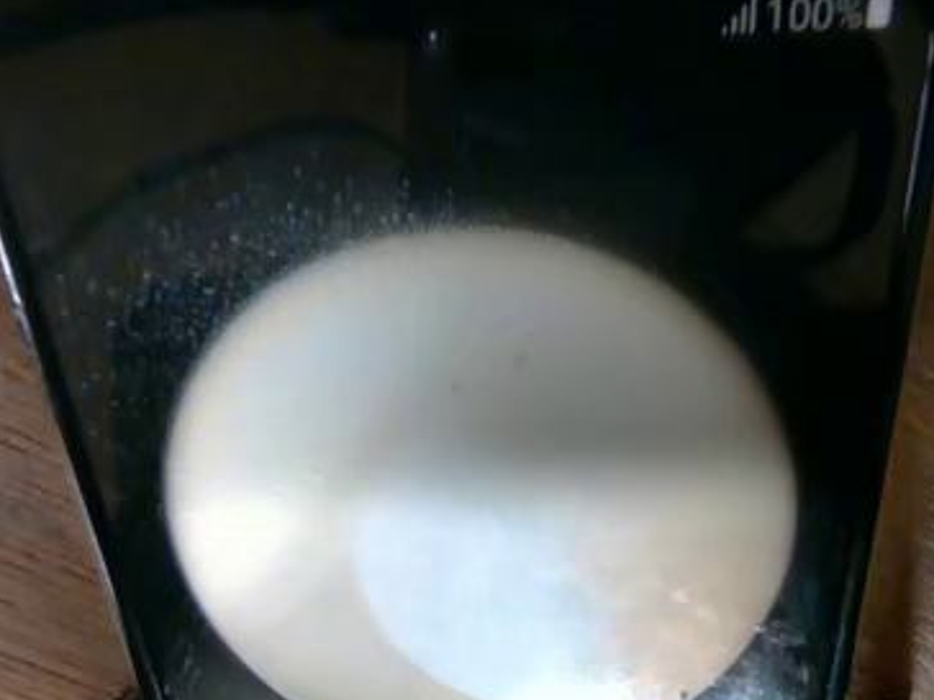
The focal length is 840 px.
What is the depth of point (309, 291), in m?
0.068
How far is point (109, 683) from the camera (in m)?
0.097
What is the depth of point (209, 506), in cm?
7.7
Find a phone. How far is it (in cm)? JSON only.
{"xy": [216, 129], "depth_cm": 6.3}
